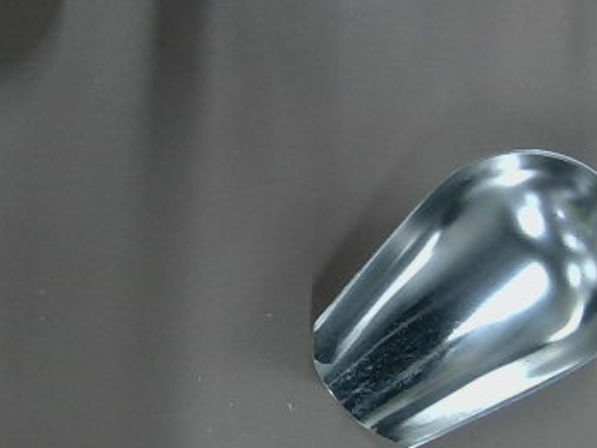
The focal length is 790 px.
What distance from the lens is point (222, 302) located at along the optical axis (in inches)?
14.46

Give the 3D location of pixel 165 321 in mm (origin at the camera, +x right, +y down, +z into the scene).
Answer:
(-62, 45, 365)

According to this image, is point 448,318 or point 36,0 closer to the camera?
point 448,318

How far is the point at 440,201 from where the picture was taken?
0.343 metres

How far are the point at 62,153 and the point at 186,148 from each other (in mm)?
58

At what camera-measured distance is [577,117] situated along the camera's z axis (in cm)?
38.2

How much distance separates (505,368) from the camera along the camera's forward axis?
347 mm

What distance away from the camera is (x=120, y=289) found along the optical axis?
366 mm

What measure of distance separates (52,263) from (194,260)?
66 mm

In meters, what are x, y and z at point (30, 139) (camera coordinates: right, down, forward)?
(-0.126, -0.039, 0.369)

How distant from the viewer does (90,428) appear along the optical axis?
360 mm

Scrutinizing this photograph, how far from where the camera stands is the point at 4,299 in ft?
1.190

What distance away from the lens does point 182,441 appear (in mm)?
361

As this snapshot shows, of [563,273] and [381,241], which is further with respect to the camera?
[381,241]

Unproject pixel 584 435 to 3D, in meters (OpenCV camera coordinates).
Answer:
(0.133, 0.098, 0.370)

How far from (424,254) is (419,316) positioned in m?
0.028

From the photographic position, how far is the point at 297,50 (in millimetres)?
378

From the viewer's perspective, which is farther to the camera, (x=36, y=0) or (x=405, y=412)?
(x=36, y=0)

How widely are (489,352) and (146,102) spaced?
0.636 ft

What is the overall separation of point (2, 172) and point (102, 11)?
8.9cm

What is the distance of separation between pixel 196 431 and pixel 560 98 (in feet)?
0.760
